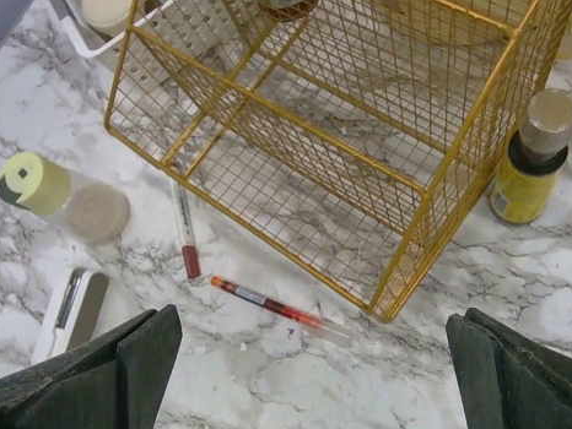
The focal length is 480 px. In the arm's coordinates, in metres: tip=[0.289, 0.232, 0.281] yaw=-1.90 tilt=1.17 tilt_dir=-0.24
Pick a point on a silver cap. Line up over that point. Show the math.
Silver cap: pixel (554, 109)
Going straight down, the gripper lands at: (397, 369)
Offset right in the picture ≈ 0.108 m
Offset up in the picture ≈ 0.128 m
Picture right, in the arm's axes = (cos(yaw), sin(yaw)) = (cos(-1.90), sin(-1.90)) = (-0.323, -0.946)
Picture up, in the arm's axes = (-sin(yaw), cos(yaw)) = (0.946, -0.323)
Move = offset right * picture right + offset up * picture up = 0.108 * (-0.323, -0.946) + 0.128 * (0.946, -0.323) = (0.086, -0.144) m
New position = tip + move = (0.289, 0.232) + (0.086, -0.144) = (0.375, 0.088) m
Distance to move = sqrt(0.086^2 + (-0.144)^2) = 0.168 m
Lined up to begin with (within 0.02 m)? 0.168 >= 0.02, so no
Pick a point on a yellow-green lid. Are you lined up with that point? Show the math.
Yellow-green lid: pixel (32, 183)
Going straight down, the gripper lands at: (397, 369)
Offset right in the picture ≈ -0.281 m
Offset up in the picture ≈ 0.149 m
Picture right, in the arm's axes = (cos(yaw), sin(yaw)) = (cos(-1.90), sin(-1.90)) = (-0.323, -0.946)
Picture up, in the arm's axes = (-sin(yaw), cos(yaw)) = (0.946, -0.323)
Move = offset right * picture right + offset up * picture up = -0.281 * (-0.323, -0.946) + 0.149 * (0.946, -0.323) = (0.232, 0.218) m
New position = tip + move = (0.289, 0.232) + (0.232, 0.218) = (0.521, 0.450) m
Distance to move = sqrt(0.232^2 + 0.218^2) = 0.318 m
Lined up (within 0.02 m)? 0.318 >= 0.02, so no
